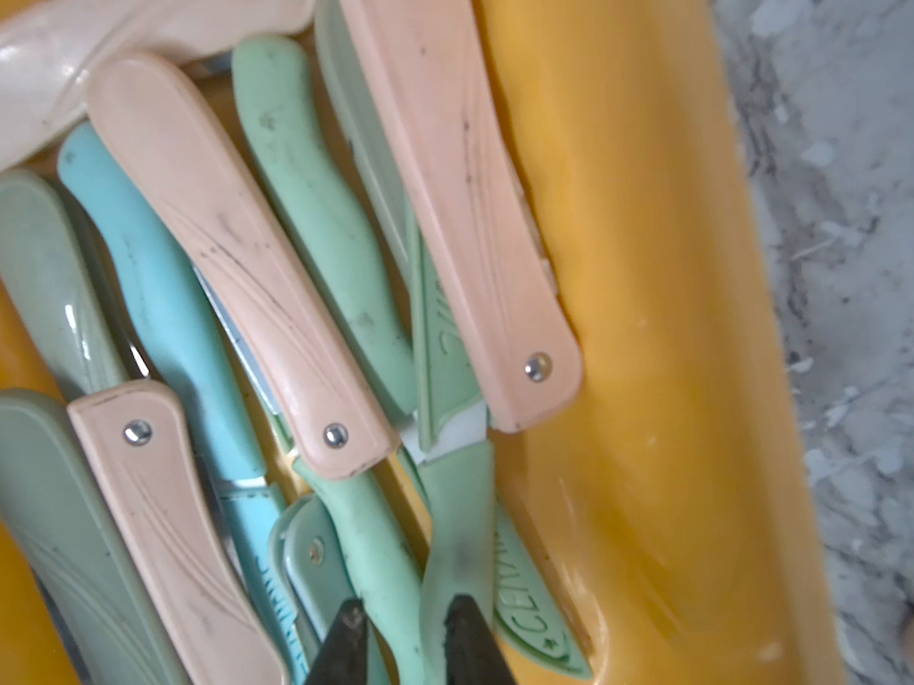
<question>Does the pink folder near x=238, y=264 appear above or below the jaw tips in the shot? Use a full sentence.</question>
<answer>The pink folder near x=238, y=264 appears above the jaw tips in the shot.</answer>
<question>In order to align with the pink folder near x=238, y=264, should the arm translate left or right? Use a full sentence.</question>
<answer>Relative to the end effector, the pink folder near x=238, y=264 falls on the left.</answer>
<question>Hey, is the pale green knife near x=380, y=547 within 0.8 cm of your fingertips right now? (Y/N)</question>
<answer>N</answer>
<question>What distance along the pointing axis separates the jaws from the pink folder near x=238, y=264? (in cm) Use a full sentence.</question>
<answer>Only counting the approach direction, the pink folder near x=238, y=264 is forward of the fingertip plane by 3.5 cm.</answer>
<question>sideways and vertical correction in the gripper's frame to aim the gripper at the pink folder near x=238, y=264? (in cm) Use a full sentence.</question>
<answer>Aligning the claw with the pink folder near x=238, y=264 in gripper coordinates takes 3.5 cm to the left and 6.4 cm up.</answer>
